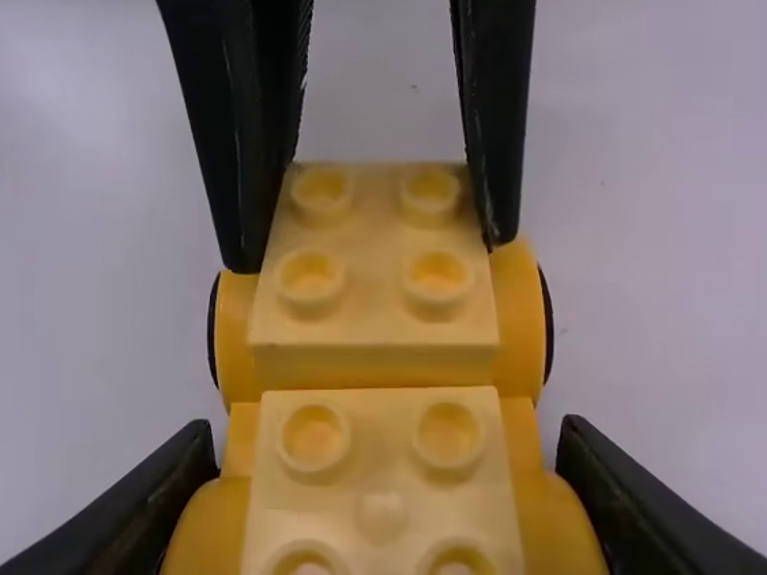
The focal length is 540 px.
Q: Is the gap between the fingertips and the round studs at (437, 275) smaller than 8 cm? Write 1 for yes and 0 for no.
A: 1
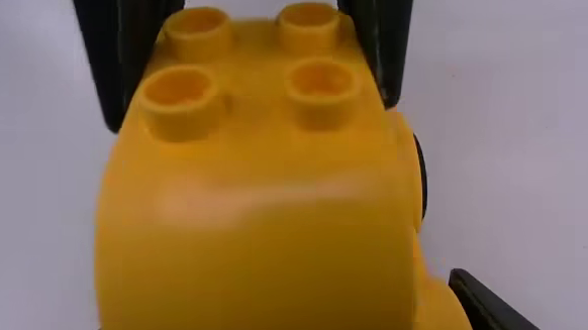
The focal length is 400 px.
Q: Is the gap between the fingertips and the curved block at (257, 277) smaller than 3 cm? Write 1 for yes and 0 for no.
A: 0
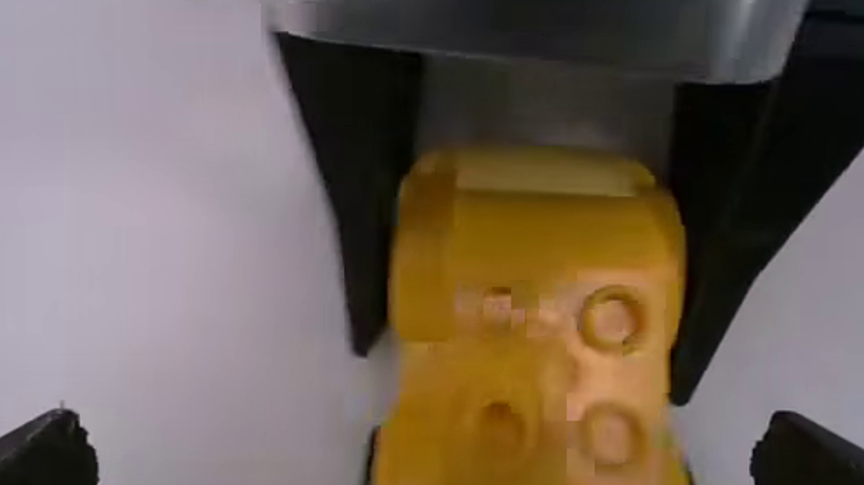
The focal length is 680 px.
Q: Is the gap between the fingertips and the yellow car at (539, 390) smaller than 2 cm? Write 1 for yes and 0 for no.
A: 0
